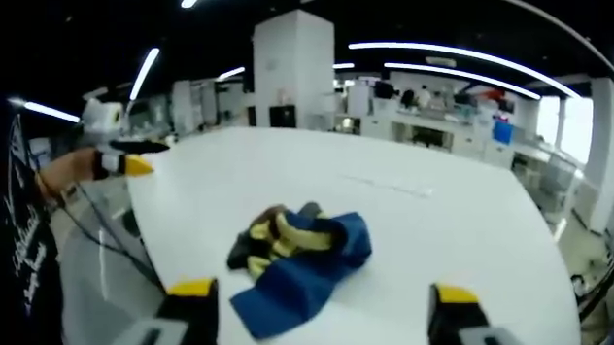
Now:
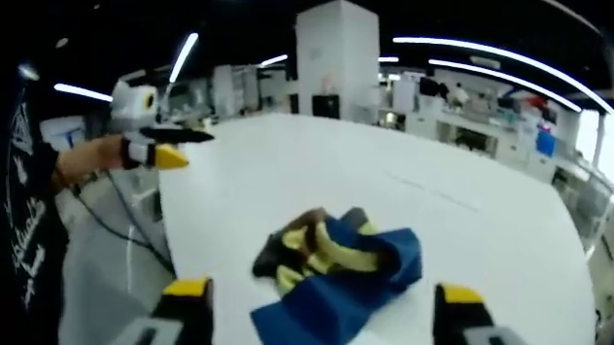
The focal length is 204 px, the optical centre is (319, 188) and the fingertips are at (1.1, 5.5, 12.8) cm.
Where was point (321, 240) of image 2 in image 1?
[282, 227]
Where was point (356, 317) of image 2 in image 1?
[320, 291]
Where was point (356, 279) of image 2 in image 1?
[315, 257]
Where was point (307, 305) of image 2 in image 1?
[277, 286]
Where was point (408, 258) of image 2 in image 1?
[354, 233]
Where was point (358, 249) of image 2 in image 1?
[313, 230]
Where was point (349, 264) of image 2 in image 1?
[308, 245]
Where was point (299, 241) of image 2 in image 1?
[264, 232]
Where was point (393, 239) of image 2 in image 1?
[342, 219]
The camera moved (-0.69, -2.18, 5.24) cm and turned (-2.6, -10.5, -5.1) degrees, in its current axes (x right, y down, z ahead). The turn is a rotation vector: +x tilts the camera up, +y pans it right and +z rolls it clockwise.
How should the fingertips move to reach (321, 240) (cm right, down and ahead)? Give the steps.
Match in image 1: (282, 227)
Lens distortion: small
Without the rotation = (282, 227) rotated by (2.6, 10.5, 5.1) degrees = (317, 215)
Parallax in y = 215 - 240 = -25 px
Pixels from centre = 215 - 188 = 27 px
Depth = (focal length × move down - pixels from centre × move ahead) / parallax = (204 × (-2.18) - 27 × 5.24) / (-25) = (-444.72 - 141.48) / (-25) = -586.2 / (-25) = 23.4 cm
Right of the camera = (x - centre x) × depth / focal length = (321 - 319) × 23.4 / 204 = 0.2 cm
Down from the camera = (y - centre y) × depth / focal length = (240 - 188) × 23.4 / 204 = 6.0 cm
Offset = (right, down, depth) - fingertips = (0.2, 6.0, 23.4) - (1.1, 5.5, 12.8) = (-0.9, 0.5, 10.6) cm
Is that point where the fingertips would close? no
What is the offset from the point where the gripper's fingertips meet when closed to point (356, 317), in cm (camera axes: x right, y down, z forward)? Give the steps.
Match in image 1: (320, 291)
Lens distortion: too large to triangulate
Depth by eye ≈ 19.6 cm
Right of the camera ≈ 4.1 cm
Down from the camera ≈ 14.6 cm
Offset = (right, down, depth) - fingertips = (4.1, 14.6, 19.6) - (1.1, 5.5, 12.8) = (3.0, 9.1, 6.8) cm
Is that point where the fingertips would close? no
